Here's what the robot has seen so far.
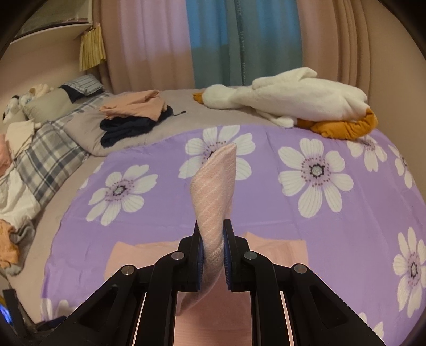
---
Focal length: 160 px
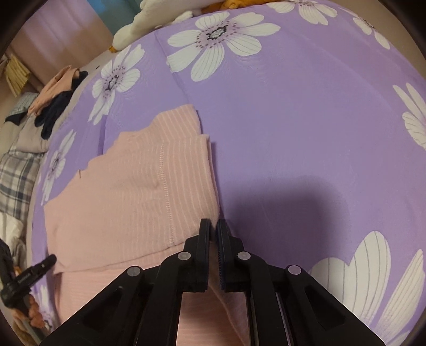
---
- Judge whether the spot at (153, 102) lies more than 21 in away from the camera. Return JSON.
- {"value": false}
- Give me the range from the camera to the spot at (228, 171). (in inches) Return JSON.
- {"value_in": 5.3}
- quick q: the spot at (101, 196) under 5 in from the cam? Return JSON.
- {"value": false}
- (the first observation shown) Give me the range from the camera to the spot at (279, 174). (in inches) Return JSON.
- {"value_in": 15.9}
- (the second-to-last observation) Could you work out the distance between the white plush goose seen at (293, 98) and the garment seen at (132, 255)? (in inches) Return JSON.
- {"value_in": 24.5}
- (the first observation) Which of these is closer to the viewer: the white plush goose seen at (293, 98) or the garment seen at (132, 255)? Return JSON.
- {"value": "garment"}
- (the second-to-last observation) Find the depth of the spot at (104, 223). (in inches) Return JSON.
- {"value_in": 14.3}
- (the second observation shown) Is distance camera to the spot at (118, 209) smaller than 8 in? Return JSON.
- {"value": true}
